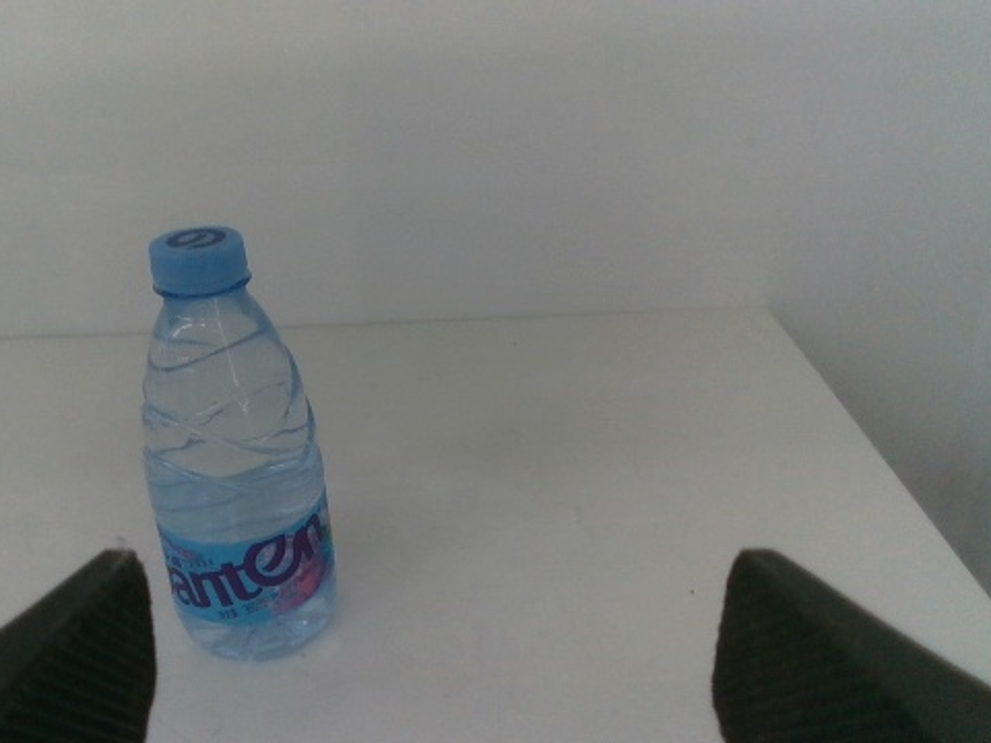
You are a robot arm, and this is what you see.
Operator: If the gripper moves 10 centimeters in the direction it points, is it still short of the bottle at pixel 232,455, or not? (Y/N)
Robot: Y
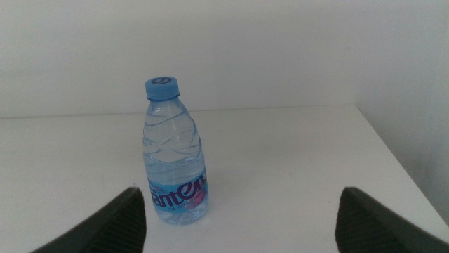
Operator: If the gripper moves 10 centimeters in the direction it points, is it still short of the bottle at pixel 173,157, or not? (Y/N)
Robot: Y
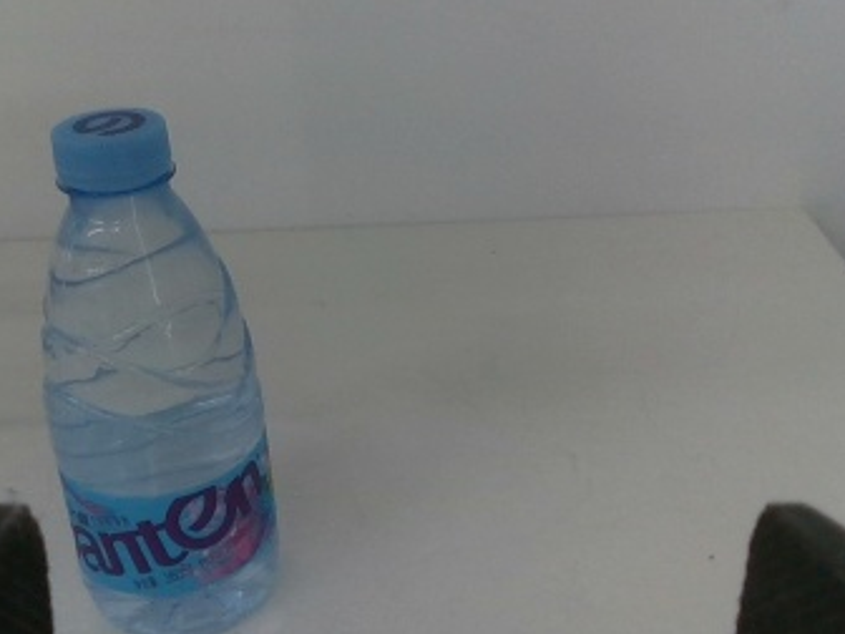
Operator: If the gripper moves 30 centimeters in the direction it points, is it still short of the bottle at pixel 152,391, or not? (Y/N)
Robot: N
